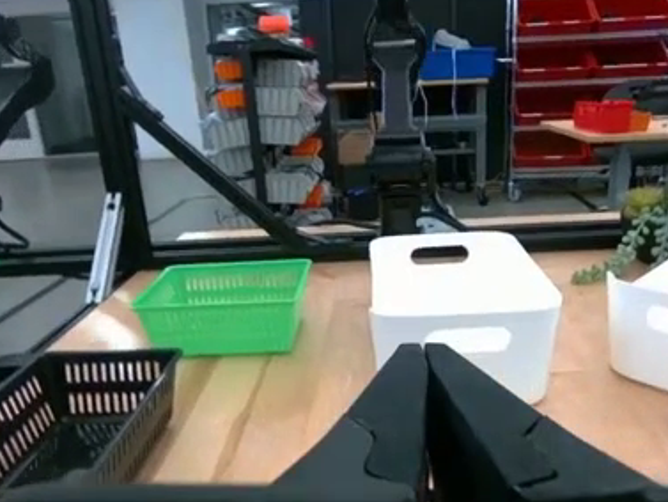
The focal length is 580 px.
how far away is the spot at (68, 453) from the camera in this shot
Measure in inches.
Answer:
roughly 15.5 in
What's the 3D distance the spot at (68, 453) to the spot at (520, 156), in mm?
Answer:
roughly 4045 mm
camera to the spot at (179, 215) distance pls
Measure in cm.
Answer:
roughly 380.3 cm
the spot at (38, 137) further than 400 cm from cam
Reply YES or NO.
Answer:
YES
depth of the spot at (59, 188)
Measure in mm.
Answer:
roughly 4519 mm
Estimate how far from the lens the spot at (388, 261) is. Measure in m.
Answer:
roughly 0.543 m
